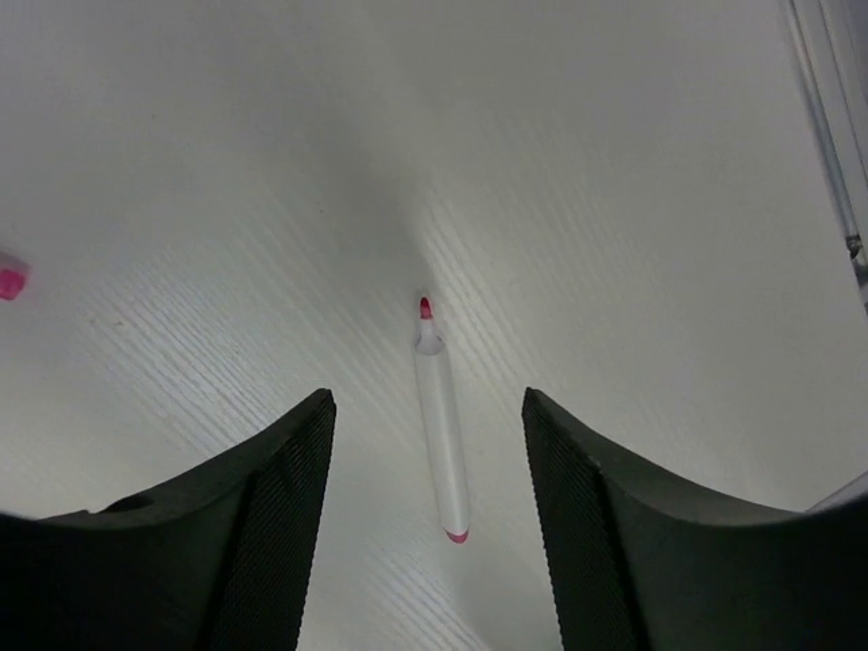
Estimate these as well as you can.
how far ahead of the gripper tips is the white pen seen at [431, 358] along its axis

1.9 inches

